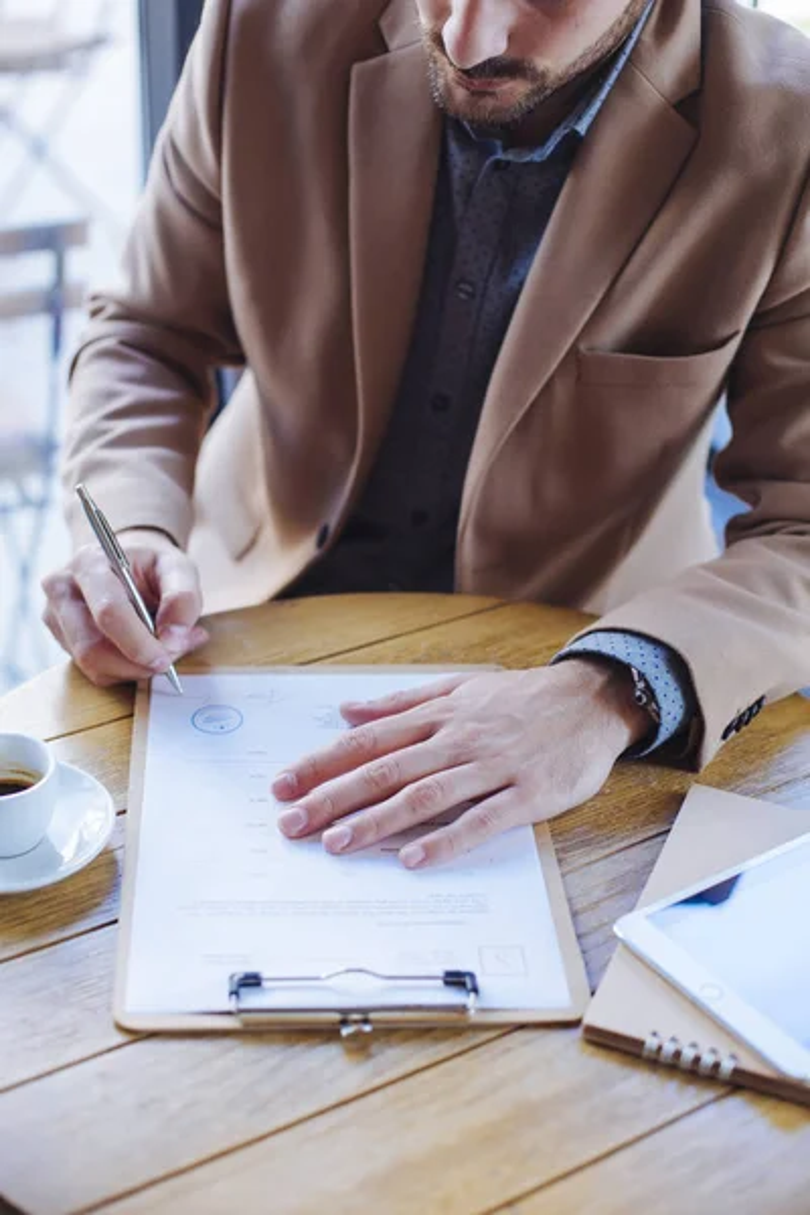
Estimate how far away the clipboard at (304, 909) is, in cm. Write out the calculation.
Edge pixels: (118, 920), (573, 923)
Actual size ≈ 30.6 cm
Size in pixels = √((573 − 118)² + (923 − 920)²) = 455 px
Focal length ≈ 1410 px
Depth = focal length × actual size / size in pixels = 1410 × 30.6 / 455 = 94.8 cm
